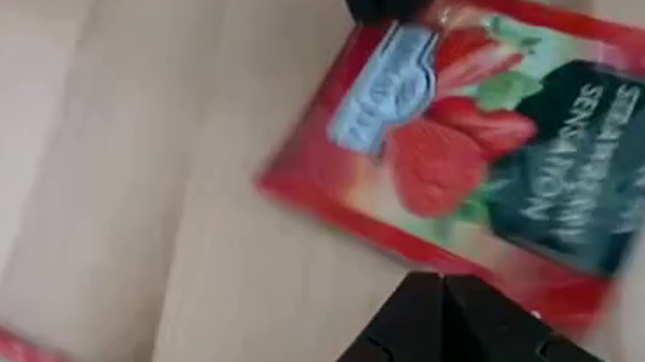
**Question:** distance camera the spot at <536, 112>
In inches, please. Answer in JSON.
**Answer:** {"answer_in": 4.5}

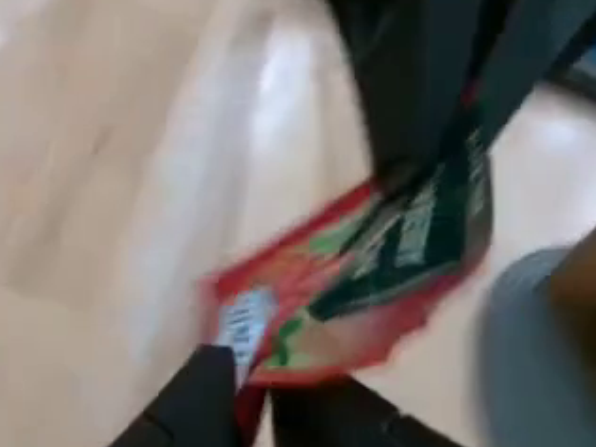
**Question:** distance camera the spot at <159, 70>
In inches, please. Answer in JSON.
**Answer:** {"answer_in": 13.7}

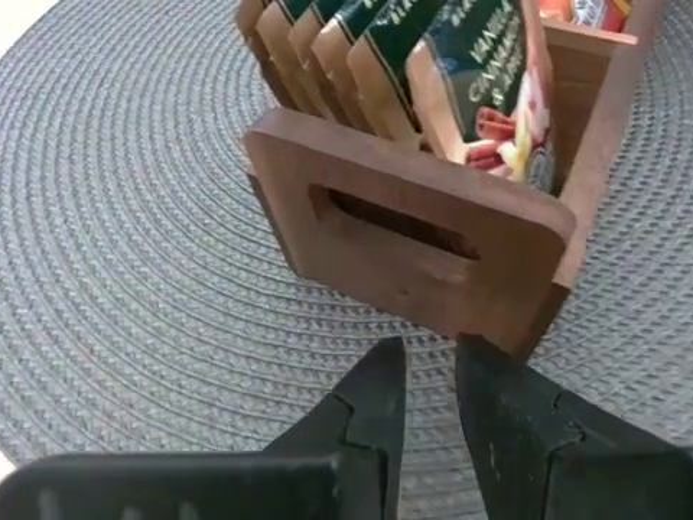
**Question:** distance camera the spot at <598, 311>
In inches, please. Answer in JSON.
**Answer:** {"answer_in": 5.3}

